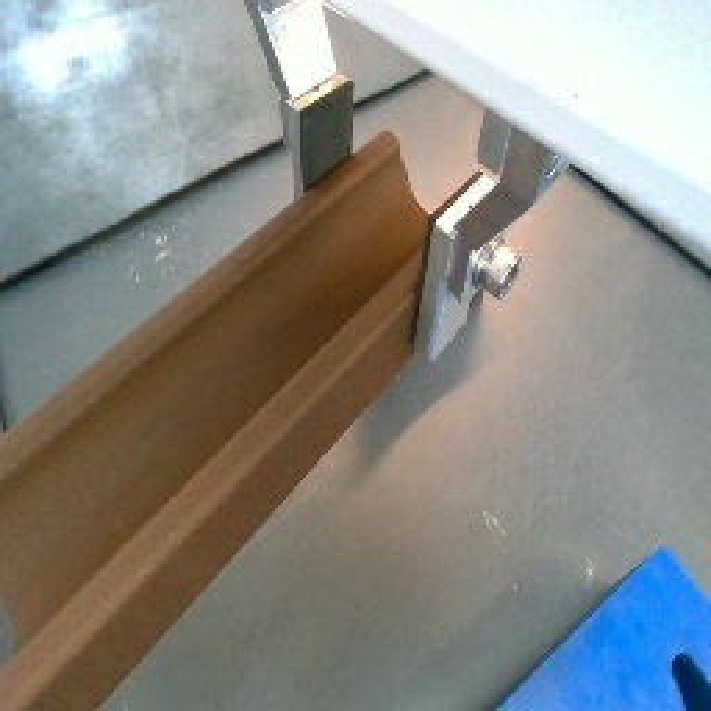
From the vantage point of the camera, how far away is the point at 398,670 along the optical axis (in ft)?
0.729

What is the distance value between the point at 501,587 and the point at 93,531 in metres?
0.209

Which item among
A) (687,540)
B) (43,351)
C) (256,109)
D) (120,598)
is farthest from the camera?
(256,109)

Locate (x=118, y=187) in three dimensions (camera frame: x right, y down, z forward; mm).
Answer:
(-196, -110, 369)

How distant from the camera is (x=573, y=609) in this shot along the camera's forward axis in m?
0.236

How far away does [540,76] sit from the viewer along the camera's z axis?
0.064 metres

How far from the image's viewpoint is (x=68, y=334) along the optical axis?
1.059 feet

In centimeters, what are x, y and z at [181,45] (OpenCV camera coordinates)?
(-14.8, -21.1, 38.7)

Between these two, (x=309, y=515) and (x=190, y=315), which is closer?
(x=190, y=315)

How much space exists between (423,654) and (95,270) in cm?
32.6

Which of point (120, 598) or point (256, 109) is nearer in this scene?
point (120, 598)

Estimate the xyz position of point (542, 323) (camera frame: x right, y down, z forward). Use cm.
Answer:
(15.0, -2.0, 33.2)

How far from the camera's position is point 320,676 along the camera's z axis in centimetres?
22.1

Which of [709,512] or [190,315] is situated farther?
[709,512]

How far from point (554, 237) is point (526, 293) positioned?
0.062m

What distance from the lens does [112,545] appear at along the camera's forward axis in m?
0.116

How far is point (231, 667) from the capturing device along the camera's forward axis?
0.728ft

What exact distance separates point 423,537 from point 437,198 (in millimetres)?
241

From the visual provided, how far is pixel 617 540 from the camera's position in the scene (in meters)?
0.254

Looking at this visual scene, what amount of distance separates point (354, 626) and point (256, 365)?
14.5 centimetres

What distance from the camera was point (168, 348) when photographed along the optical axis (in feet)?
0.419

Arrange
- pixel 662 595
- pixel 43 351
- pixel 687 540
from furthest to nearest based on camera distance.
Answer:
pixel 43 351, pixel 687 540, pixel 662 595

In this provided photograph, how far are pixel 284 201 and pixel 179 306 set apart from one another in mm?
283
